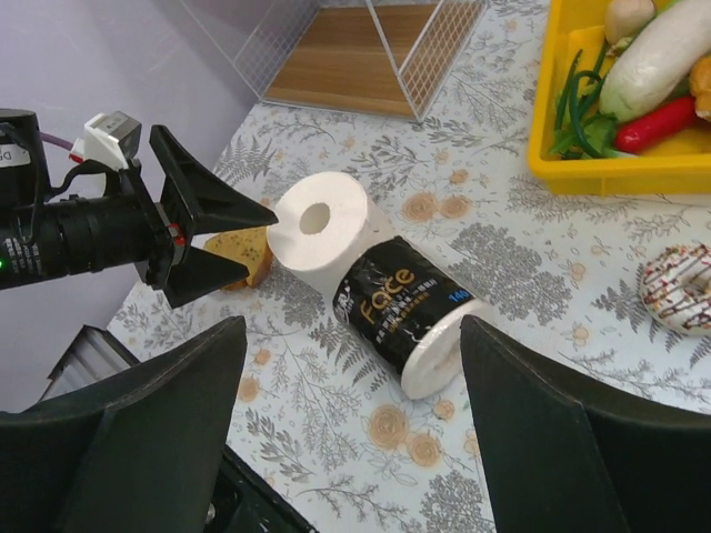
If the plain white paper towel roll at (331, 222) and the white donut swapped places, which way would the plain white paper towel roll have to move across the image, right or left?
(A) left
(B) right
B

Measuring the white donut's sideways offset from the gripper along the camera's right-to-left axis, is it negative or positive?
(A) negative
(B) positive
A

